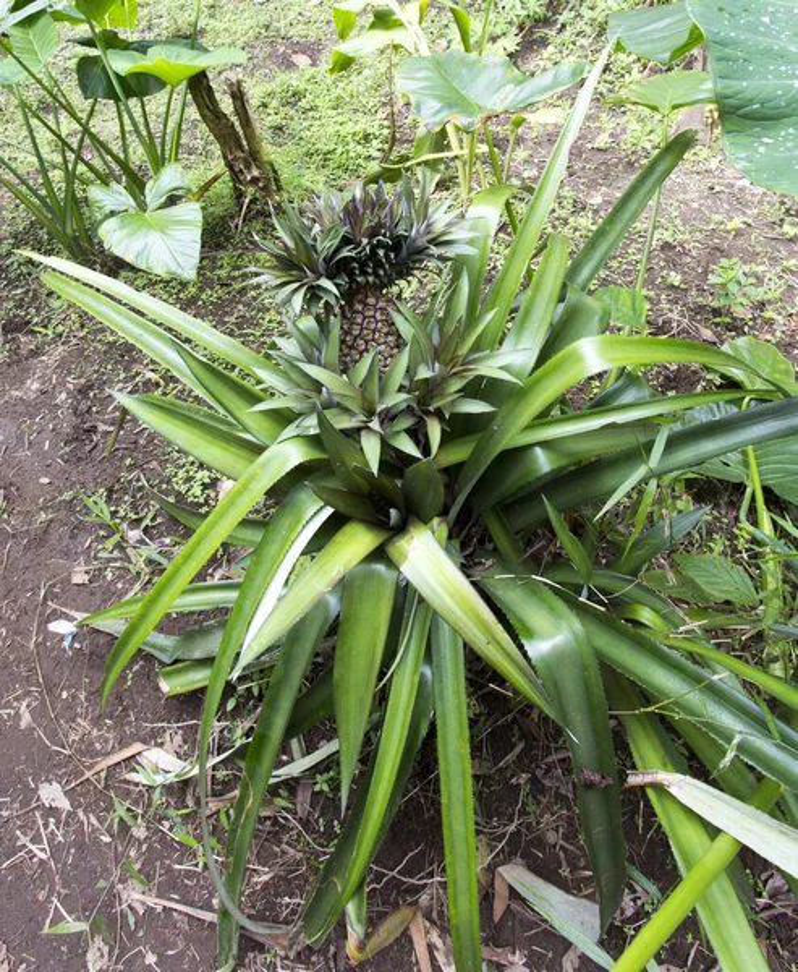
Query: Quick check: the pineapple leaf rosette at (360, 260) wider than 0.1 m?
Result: yes
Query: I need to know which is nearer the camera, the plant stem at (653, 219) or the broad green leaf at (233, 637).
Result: The broad green leaf is nearer.
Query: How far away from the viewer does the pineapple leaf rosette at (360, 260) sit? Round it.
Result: 1.4 m.
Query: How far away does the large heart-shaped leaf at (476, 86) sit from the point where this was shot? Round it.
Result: Approximately 1.7 m.
